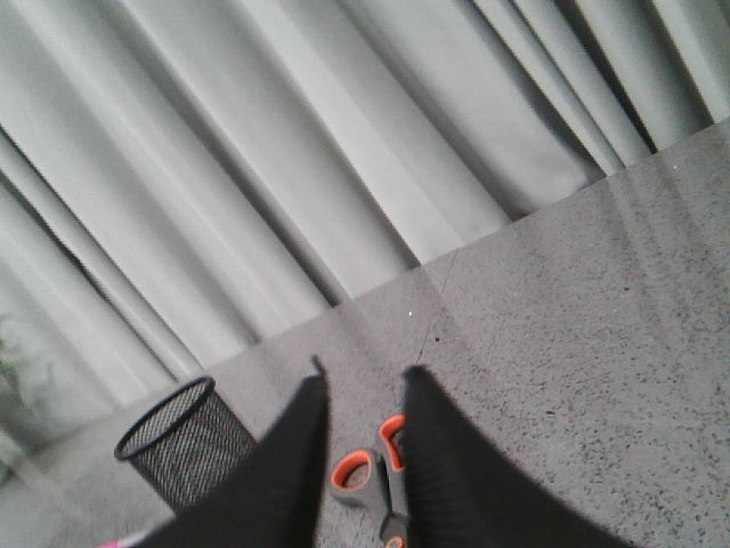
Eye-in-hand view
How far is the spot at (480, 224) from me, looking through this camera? 69.3 centimetres
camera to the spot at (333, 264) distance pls 77.7 centimetres
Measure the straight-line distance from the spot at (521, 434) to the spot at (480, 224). 39.7 centimetres
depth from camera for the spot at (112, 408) 103.0 centimetres
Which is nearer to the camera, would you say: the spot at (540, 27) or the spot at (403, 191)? The spot at (540, 27)
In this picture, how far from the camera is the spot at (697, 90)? 58.8 centimetres
